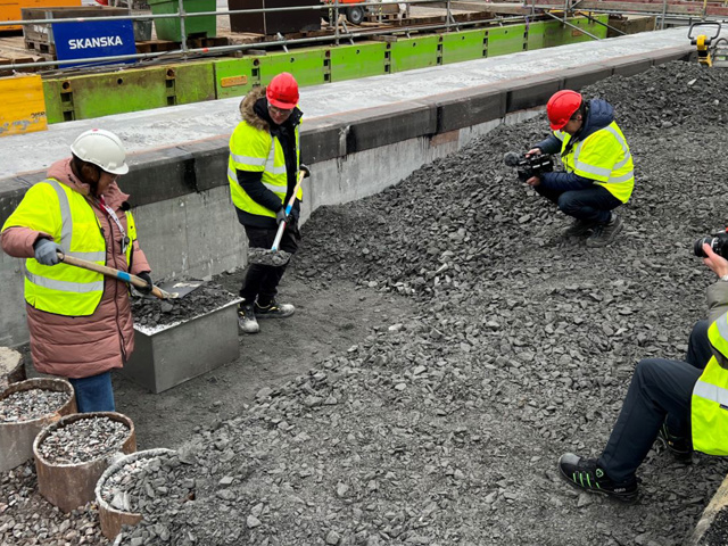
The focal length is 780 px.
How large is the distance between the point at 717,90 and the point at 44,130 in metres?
8.60

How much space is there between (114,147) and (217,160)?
294 cm

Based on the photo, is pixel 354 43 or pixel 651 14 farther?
pixel 651 14

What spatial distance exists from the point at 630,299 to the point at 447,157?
4.23 m

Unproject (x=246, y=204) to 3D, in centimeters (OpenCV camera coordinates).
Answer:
(-93, -54, 623)

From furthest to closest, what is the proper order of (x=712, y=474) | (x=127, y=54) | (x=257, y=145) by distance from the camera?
(x=127, y=54), (x=257, y=145), (x=712, y=474)

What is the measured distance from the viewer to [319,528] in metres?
3.51

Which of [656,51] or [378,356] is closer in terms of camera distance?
[378,356]

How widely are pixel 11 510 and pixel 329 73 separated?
344 inches

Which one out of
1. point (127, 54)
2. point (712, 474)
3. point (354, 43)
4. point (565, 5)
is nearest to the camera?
point (712, 474)

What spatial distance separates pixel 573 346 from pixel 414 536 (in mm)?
2097

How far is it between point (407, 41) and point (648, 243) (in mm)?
7471

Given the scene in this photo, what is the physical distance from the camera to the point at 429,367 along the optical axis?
16.2 ft

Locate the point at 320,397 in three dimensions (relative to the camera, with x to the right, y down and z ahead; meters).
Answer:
(-0.26, 0.74, 4.68)

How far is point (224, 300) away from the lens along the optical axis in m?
6.00

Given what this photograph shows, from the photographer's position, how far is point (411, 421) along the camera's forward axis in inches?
170

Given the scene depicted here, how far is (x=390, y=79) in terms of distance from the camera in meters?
11.5

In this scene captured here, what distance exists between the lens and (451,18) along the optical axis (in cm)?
1459

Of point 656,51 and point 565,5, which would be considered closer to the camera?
point 656,51

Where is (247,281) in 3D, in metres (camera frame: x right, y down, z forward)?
(-0.98, 0.07, 6.63)

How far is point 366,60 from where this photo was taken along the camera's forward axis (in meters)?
12.4

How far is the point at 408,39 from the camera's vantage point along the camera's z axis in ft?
43.2

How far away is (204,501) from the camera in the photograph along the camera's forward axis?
371cm
